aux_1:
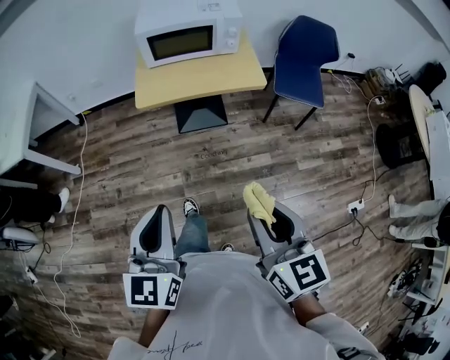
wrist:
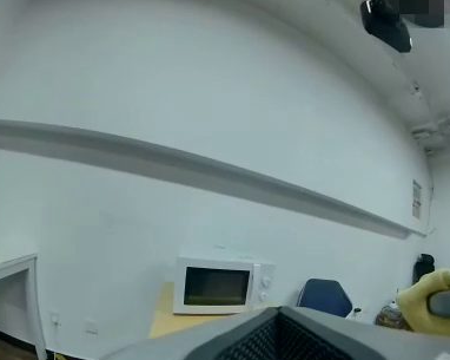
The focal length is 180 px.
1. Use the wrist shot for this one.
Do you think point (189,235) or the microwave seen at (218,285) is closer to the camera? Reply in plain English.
The nearer one is the microwave seen at (218,285).
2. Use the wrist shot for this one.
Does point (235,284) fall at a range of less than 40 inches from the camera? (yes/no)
Yes
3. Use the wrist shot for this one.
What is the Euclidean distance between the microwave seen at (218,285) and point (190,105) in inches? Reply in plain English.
Somewhere around 40.0 inches.
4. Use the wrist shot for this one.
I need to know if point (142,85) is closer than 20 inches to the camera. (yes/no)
No
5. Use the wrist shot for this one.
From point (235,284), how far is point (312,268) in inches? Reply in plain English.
They're about 38.4 inches apart.
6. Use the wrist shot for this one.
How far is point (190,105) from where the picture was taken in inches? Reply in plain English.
Roughly 44.3 inches.
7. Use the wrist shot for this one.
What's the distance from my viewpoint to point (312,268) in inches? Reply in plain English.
Around 48.9 inches.
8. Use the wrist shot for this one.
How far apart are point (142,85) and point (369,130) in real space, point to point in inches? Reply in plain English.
Looks like 79.9 inches.
